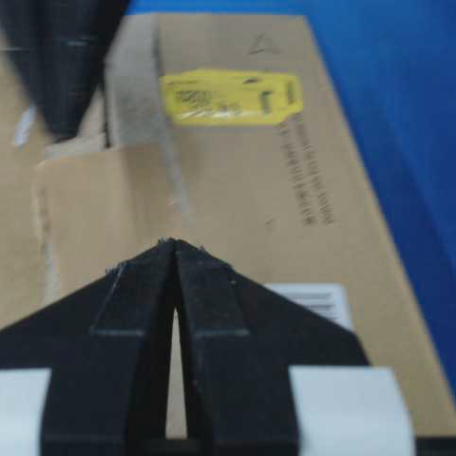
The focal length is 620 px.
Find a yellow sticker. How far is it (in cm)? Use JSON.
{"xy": [229, 95], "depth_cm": 27.2}
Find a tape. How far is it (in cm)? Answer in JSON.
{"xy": [101, 210], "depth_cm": 23.0}
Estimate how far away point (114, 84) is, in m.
0.27
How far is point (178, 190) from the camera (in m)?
0.24
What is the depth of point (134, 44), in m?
0.29
